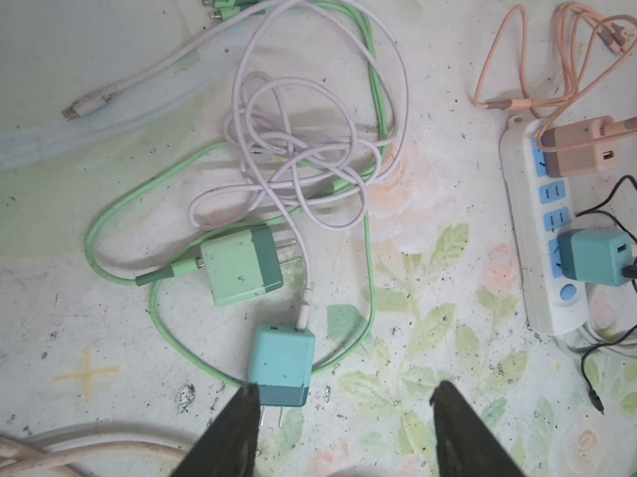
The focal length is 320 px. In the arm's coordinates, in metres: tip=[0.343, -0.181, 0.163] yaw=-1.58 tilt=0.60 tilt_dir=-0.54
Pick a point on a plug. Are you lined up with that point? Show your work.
Plug: pixel (589, 159)
Where the gripper would land, going straight down: (278, 303)
Gap right in the picture ≈ 0.236 m
Gap up in the picture ≈ 0.105 m
Picture right, in the arm's axes = (cos(yaw), sin(yaw)) = (cos(-1.58), sin(-1.58)) = (-0.009, -1.000)
Picture up, in the arm's axes = (-sin(yaw), cos(yaw)) = (1.000, -0.009)
Move = gap right * picture right + gap up * picture up = 0.236 * (-0.009, -1.000) + 0.105 * (1.000, -0.009) = (0.103, -0.237) m
New position = tip + move = (0.343, -0.181) + (0.103, -0.237) = (0.446, -0.418) m
Distance to move = sqrt(0.103^2 + (-0.237)^2) = 0.258 m
Lined up (within 0.02 m)? 0.258 >= 0.02, so no
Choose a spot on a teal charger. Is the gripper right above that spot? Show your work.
Teal charger: pixel (595, 251)
Where the gripper would land, going straight down: (278, 303)
Gap right in the picture ≈ 0.255 m
Gap up in the picture ≈ 0.035 m
Picture right, in the arm's axes = (cos(yaw), sin(yaw)) = (cos(-1.58), sin(-1.58)) = (-0.009, -1.000)
Picture up, in the arm's axes = (-sin(yaw), cos(yaw)) = (1.000, -0.009)
Move = gap right * picture right + gap up * picture up = 0.255 * (-0.009, -1.000) + 0.035 * (1.000, -0.009) = (0.033, -0.255) m
New position = tip + move = (0.343, -0.181) + (0.033, -0.255) = (0.376, -0.436) m
Distance to move = sqrt(0.033^2 + (-0.255)^2) = 0.257 m
Lined up (within 0.02 m)? 0.257 >= 0.02, so no
